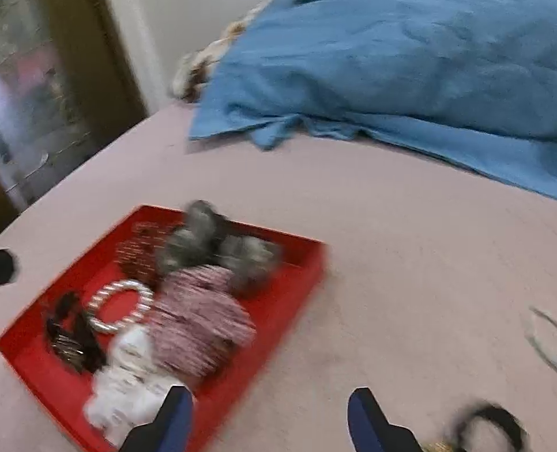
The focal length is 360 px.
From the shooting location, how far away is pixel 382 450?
0.239 feet

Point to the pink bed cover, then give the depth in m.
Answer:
(418, 307), 0.263 m

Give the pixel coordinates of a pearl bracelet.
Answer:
(120, 305)

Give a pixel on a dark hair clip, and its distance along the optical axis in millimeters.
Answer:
[70, 340], 239 millimeters

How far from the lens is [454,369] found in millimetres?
213

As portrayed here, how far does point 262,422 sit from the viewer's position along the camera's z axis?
0.667ft

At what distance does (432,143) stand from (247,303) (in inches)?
14.38

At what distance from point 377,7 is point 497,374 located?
60.4 cm

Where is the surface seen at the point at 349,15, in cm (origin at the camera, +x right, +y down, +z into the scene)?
(13.0, -39.9, 56.6)

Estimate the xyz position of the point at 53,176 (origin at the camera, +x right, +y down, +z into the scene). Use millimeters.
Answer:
(-710, -196, 970)

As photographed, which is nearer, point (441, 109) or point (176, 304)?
point (176, 304)

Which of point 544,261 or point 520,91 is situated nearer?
point 544,261

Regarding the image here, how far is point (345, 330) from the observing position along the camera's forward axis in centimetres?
25.7

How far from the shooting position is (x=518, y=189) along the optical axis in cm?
38.1

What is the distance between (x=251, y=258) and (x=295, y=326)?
6.4cm

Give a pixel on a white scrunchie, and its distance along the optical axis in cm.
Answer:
[125, 382], 20.8 cm

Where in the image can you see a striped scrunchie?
(199, 325)

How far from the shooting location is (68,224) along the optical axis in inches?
19.31

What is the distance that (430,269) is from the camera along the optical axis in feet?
0.966

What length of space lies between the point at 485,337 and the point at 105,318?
1.085 feet

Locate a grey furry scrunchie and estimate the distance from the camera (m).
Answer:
(194,244), 0.288 m

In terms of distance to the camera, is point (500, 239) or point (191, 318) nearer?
point (191, 318)

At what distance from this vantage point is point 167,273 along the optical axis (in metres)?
0.278
